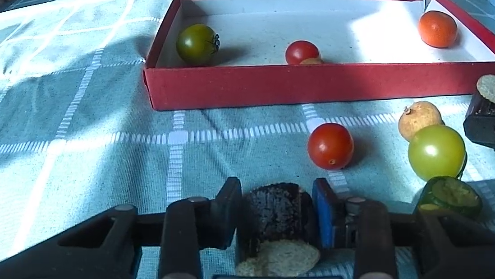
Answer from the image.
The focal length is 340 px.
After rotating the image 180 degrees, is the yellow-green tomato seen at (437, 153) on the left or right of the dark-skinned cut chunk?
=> left
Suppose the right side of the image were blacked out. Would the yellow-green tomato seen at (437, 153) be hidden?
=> yes
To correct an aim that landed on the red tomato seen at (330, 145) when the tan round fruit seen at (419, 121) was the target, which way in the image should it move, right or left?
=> right
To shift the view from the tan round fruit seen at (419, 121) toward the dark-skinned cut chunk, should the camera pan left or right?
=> left
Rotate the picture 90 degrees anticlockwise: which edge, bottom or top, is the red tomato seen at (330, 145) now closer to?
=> top
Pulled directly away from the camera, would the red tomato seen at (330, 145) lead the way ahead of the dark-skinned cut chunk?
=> yes
